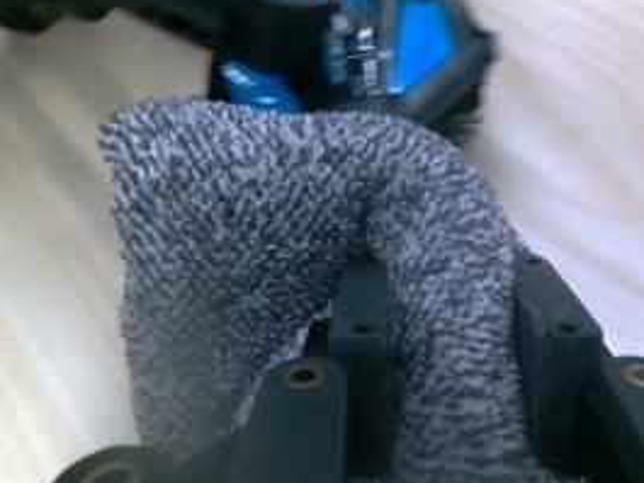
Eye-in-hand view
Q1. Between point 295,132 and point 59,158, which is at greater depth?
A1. That would be point 59,158.

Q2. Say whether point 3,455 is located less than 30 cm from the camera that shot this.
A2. yes

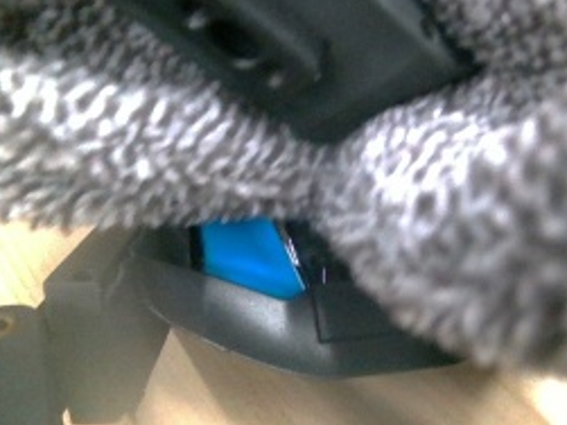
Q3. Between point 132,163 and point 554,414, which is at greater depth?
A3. That would be point 554,414.

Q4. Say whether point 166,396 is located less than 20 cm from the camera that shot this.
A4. yes

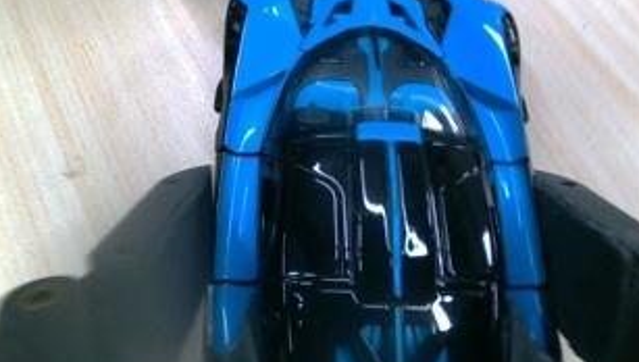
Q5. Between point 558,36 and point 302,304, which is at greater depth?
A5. That would be point 558,36.

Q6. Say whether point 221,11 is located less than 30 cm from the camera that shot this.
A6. yes

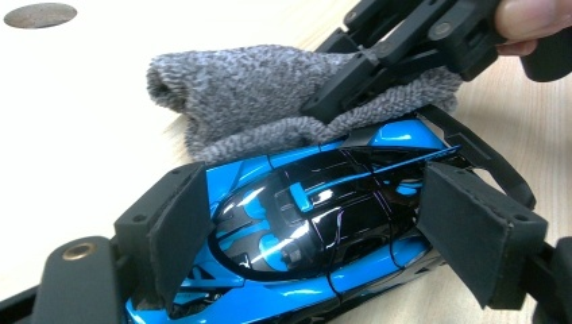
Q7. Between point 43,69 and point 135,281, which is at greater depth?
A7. That would be point 43,69.

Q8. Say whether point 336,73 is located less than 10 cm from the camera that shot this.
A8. no

